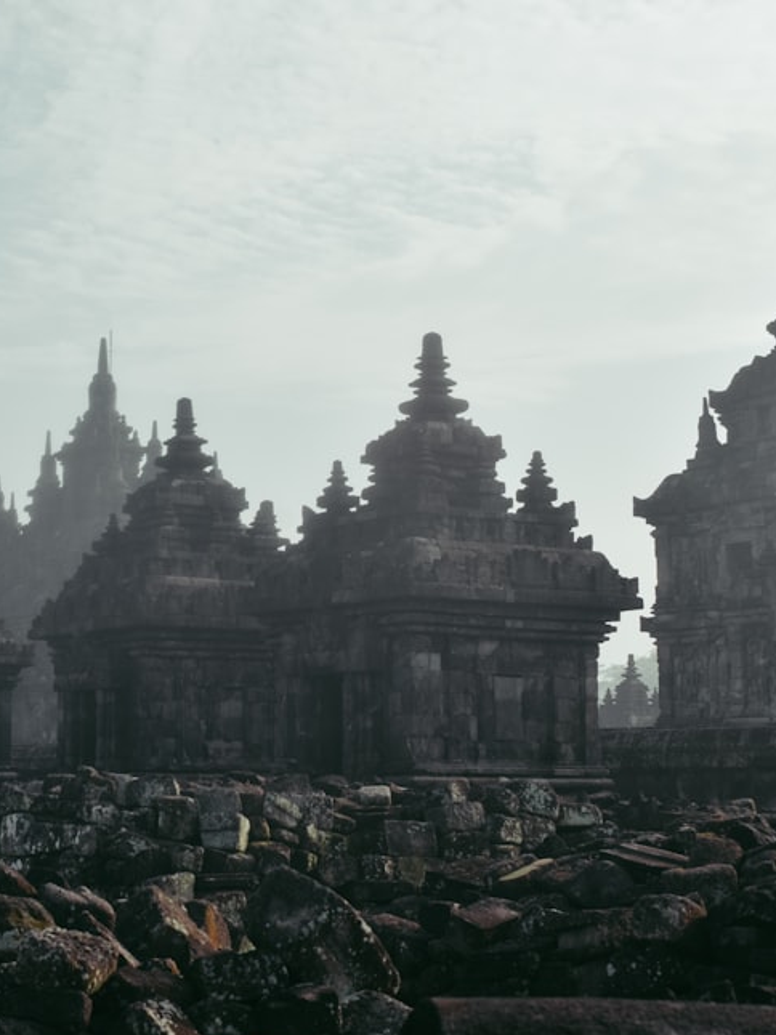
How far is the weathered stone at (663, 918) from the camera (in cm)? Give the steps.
Endpoints: (630, 916), (706, 916)
Real size ≈ 34.8 cm
Size in pixels = 706 − 630 = 76 px
Focal length ≈ 1900 px
Distance = focal length × real size / size in pixels = 1900 × 34.8 / 76 = 870.0 cm
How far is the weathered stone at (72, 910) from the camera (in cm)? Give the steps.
Endpoints: (41, 902), (115, 913)
Real size ≈ 37.2 cm
Size in pixels = √((115 − 41)² + (913 − 902)²) = 75 px
Distance = focal length × real size / size in pixels = 1900 × 37.2 / 75 = 942.4 cm
